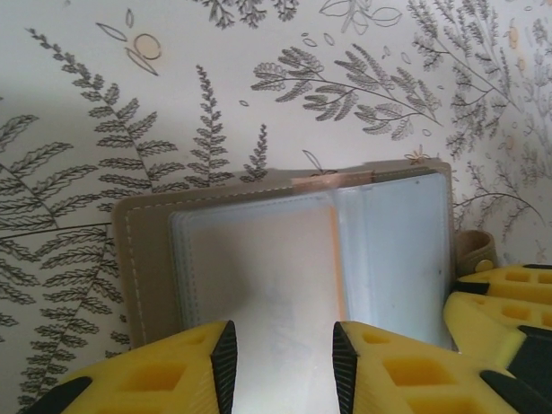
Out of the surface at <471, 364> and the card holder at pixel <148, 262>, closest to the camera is the surface at <471, 364>.
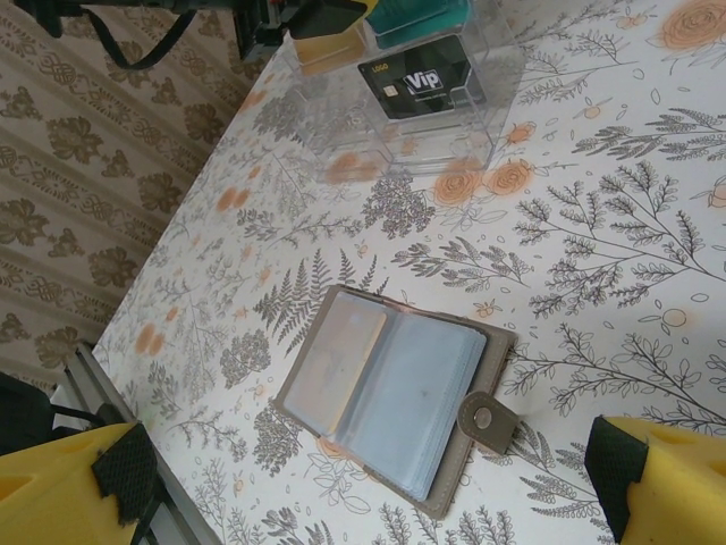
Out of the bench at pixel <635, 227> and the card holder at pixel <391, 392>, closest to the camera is the bench.
